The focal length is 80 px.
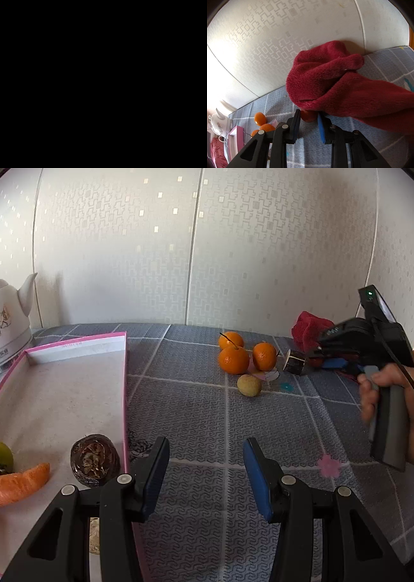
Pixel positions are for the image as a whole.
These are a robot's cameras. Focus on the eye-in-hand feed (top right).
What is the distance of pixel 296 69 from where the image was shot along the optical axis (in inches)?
4.15

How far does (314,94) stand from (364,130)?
0.095 metres

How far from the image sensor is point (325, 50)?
125 millimetres

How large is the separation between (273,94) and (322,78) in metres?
0.186

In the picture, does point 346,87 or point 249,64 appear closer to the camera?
point 346,87

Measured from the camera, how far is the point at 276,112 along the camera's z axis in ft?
0.590

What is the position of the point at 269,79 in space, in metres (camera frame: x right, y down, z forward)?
(-0.115, -0.032, 0.212)

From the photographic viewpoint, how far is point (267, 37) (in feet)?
0.399

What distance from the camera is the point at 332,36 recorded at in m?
0.134

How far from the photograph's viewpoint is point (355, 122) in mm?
100

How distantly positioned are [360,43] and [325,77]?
157mm

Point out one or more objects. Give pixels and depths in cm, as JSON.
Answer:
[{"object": "small red fruit", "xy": [308, 117], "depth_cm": 10.9}, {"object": "red towel", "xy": [336, 80], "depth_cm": 10.1}, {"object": "oranges", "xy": [259, 118], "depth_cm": 15.9}]

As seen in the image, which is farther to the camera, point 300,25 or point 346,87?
point 300,25

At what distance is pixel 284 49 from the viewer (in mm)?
151

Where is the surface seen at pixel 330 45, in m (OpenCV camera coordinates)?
(0.039, -0.077, 0.119)

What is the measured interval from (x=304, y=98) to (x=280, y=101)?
115 millimetres

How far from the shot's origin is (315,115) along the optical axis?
112 mm
